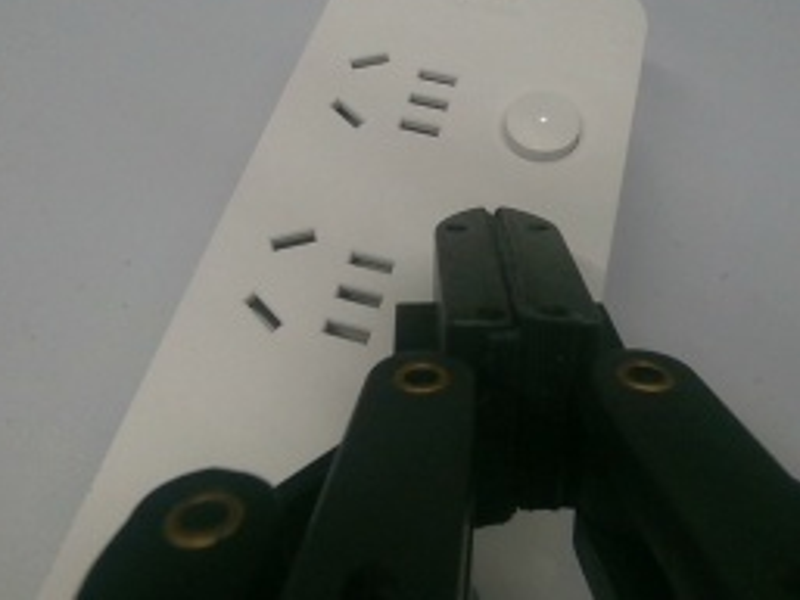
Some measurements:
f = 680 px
<question>Looking at the round white button, how wide is it? In centimetres, please.</question>
<answer>approx. 1.4cm</answer>
<question>If you stretched a string from the power strip seen at column 381, row 194 straight to the round white button seen at column 543, row 125, how long would it be? In centimetres, please.</question>
<answer>approx. 3.3cm</answer>
